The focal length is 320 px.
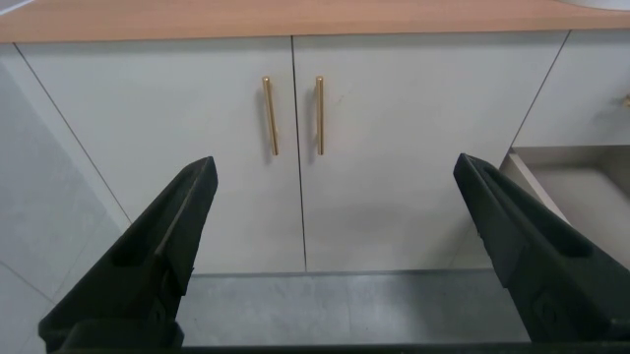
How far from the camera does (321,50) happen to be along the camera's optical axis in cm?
44.7

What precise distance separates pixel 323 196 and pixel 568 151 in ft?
2.028

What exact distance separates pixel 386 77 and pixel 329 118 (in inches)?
4.36

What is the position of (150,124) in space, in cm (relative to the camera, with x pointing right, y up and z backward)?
(-27.3, 9.2, -53.0)

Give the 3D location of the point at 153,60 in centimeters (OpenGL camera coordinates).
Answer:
(-23.0, 17.0, -45.3)

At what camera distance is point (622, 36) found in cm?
45.0

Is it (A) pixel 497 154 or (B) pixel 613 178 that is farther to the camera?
(B) pixel 613 178

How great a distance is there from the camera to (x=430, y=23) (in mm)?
416

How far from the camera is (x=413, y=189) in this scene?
65.9 centimetres

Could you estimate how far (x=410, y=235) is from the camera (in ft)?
2.543

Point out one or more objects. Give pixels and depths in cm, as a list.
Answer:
- cupboard doors (295, 118): 52.8 cm

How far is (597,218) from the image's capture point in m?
0.710

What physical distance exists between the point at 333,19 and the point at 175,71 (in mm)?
237

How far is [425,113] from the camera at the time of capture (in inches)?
20.84

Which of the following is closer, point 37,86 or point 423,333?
point 37,86

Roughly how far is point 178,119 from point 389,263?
0.631 m

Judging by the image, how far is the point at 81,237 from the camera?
617 millimetres

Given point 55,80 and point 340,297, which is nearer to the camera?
point 55,80
